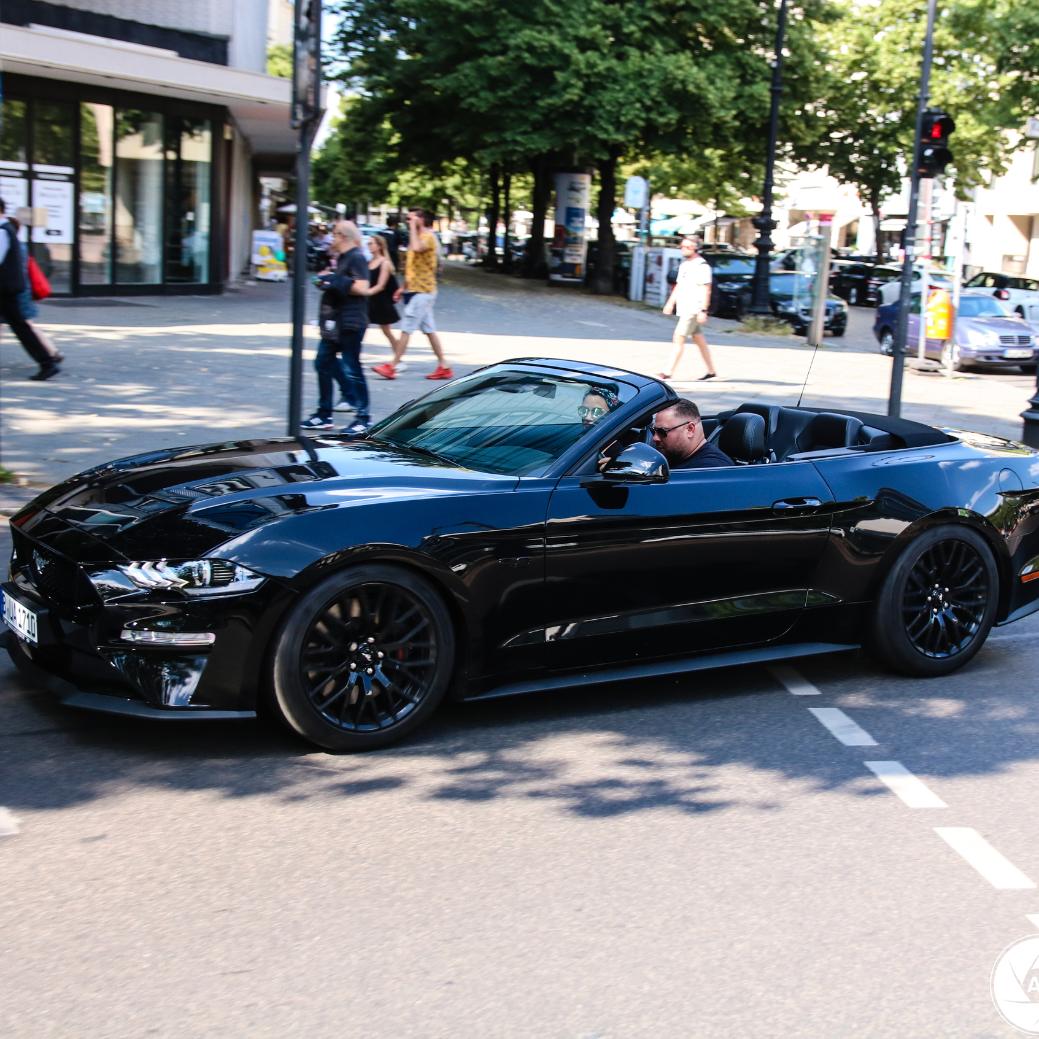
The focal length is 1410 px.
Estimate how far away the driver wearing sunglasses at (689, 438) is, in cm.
575.4
